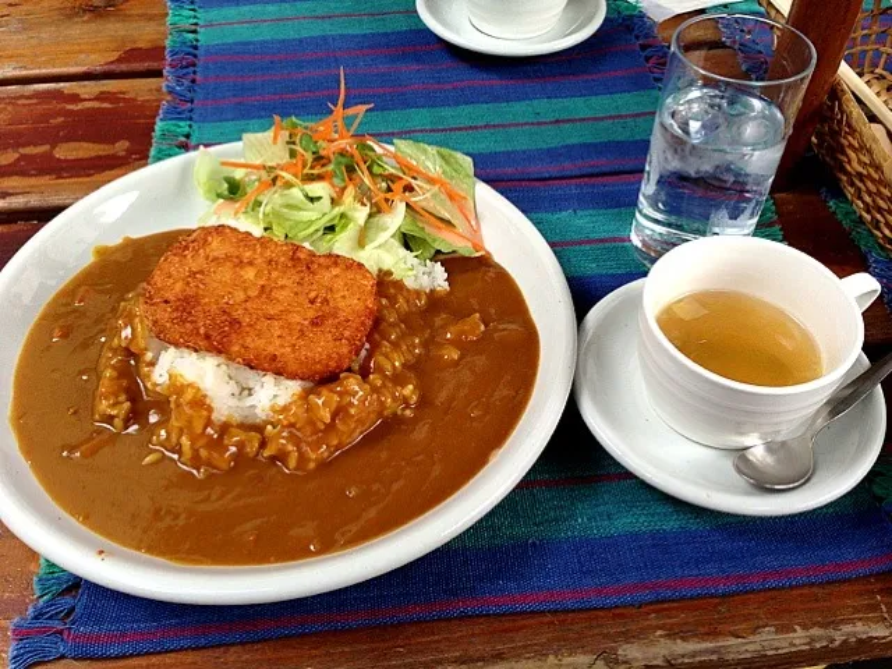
For a 90mm opening, is the white saucer @ [687, 457] narrow enough? no
How long is the clear drinking glass physically in millimeters? 129mm
Width across the clear drinking glass, please. Measure in millimeters. 63mm
How long is the fried hash brown patty in millimeters? 101mm
